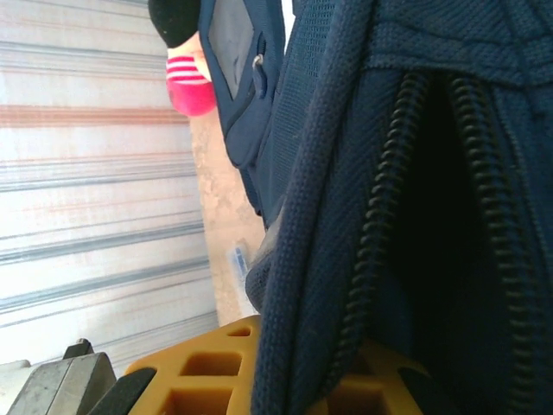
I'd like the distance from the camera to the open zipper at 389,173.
0.054 meters
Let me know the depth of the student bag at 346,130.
0.056 meters
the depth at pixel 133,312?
0.627 meters
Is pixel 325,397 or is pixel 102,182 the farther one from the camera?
pixel 102,182
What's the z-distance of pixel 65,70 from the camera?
0.583 meters
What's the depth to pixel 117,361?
0.611 meters
